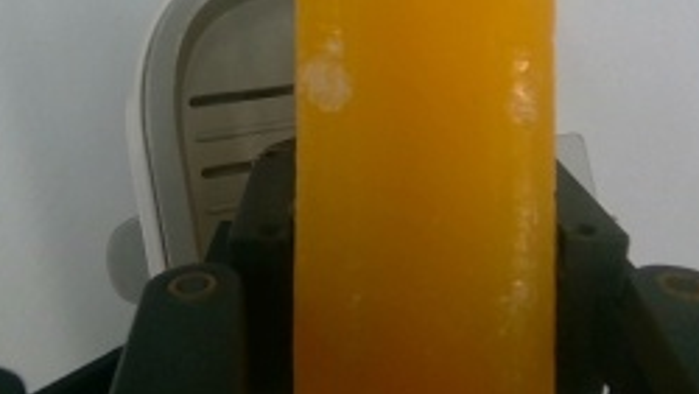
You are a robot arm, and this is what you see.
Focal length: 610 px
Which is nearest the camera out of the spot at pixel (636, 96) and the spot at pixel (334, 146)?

The spot at pixel (334, 146) is closer.

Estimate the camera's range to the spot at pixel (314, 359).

Roughly 7.4cm.

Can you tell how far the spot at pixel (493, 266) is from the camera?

That's 7.1cm.

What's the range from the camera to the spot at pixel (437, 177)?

I'd estimate 7.0cm.

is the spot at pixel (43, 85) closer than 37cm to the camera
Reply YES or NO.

YES

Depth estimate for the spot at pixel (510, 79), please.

Approximately 6.9cm.

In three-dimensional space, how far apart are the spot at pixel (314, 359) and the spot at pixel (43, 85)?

They're about 14.3cm apart.

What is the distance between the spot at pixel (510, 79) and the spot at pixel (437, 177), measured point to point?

Just about 1.4cm.

